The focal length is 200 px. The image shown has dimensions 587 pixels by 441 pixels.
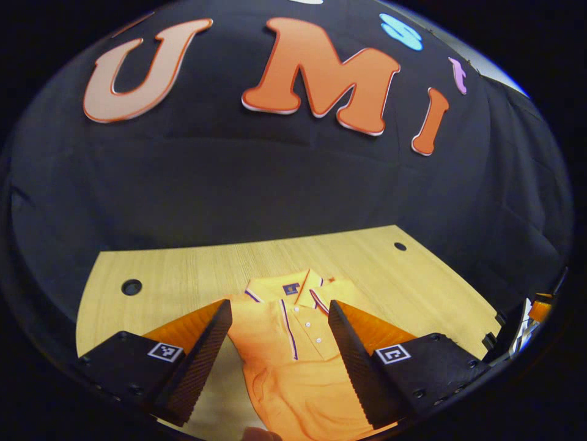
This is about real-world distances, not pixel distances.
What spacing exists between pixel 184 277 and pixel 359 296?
0.433 m

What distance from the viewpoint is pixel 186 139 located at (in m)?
0.334

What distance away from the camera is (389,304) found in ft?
1.362

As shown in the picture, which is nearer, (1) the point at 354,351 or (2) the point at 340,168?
(1) the point at 354,351

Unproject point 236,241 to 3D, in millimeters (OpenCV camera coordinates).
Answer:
(-170, 72, 567)

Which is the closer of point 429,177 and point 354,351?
point 354,351

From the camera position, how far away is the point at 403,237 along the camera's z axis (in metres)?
0.762

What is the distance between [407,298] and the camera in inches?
17.08

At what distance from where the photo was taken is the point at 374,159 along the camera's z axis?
0.551 metres

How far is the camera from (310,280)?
46.1 centimetres

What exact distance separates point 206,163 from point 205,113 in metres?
0.130

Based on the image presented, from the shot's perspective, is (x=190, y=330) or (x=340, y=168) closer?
(x=190, y=330)

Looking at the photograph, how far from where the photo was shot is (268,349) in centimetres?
27.9

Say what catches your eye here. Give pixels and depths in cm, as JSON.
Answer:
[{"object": "wooden table", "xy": [183, 269], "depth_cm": 43.0}, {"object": "orange polo shirt", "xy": [292, 368], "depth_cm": 24.5}]

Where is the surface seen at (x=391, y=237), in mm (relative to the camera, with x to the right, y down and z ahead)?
(413, 78, 752)

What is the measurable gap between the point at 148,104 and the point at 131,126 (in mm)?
64

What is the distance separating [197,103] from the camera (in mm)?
295

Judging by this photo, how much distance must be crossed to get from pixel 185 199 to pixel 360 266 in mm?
527
